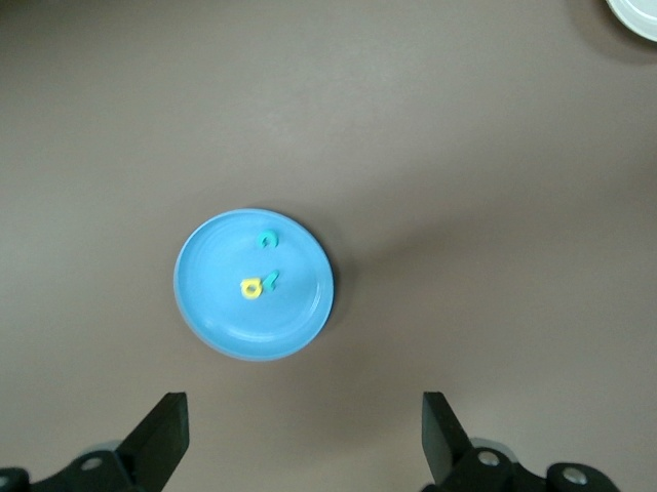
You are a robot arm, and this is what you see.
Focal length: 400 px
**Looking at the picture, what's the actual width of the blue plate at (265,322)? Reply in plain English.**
Around 19.8 cm, I'd say.

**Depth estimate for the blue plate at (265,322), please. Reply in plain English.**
It's 52.0 cm away.

